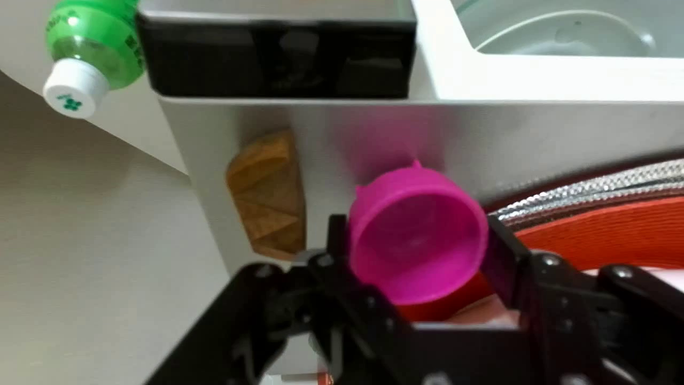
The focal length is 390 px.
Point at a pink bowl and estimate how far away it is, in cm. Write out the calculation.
Position in the image: (417, 220)
Opposite edges: (357, 196), (471, 276)
Size in the image = √((471 - 357)² + (276 - 196)²) = 139 px
True size ≈ 5.7 cm
Depth = focal length × true size / size in the image = 390 × 5.7 / 139 = 16.0 cm
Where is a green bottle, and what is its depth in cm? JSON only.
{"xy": [91, 38], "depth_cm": 26.1}
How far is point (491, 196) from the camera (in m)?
0.19
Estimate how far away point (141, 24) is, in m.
0.12
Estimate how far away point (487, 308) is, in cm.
24.1
